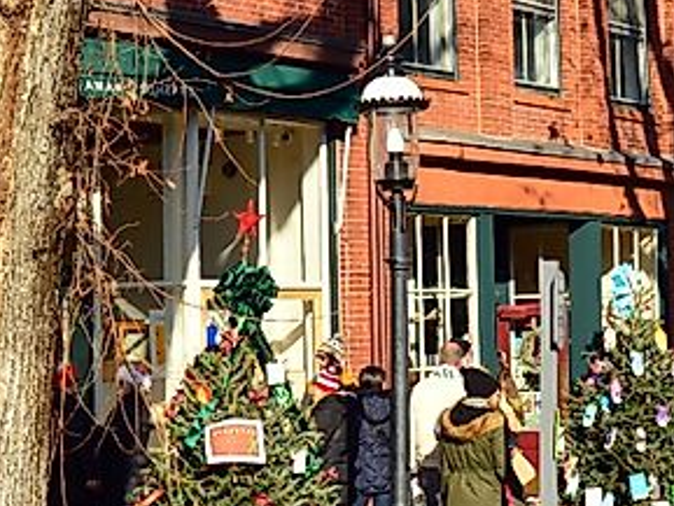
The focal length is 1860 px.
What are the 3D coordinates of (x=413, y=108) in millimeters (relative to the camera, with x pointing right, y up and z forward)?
(488, 917, 11836)

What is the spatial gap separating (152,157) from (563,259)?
632 centimetres

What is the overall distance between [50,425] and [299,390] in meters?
9.71

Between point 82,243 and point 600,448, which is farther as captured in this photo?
point 600,448

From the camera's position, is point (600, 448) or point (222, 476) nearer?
point (222, 476)

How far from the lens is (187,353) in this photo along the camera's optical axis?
17339 mm

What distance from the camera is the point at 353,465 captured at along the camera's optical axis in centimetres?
1416

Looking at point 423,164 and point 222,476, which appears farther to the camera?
point 423,164

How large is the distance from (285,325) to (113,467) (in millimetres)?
3433

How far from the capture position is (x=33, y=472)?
27.4 feet

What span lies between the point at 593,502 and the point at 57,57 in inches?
215

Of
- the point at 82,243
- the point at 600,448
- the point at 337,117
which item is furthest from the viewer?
the point at 337,117

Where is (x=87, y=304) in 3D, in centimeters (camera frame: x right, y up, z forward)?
(-178, -37, 1372)

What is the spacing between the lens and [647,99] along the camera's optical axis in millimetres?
22684

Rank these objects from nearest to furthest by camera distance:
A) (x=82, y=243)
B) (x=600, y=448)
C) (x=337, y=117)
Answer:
(x=82, y=243)
(x=600, y=448)
(x=337, y=117)

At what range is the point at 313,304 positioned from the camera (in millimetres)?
18023

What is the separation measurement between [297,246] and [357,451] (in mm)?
4420

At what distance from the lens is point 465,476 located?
1228 centimetres

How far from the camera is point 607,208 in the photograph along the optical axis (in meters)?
21.8

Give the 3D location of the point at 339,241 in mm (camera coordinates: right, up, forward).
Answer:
(28, 112, 18006)

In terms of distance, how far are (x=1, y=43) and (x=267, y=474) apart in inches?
108

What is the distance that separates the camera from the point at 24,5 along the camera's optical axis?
8.29 m

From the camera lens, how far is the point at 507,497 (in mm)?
12784
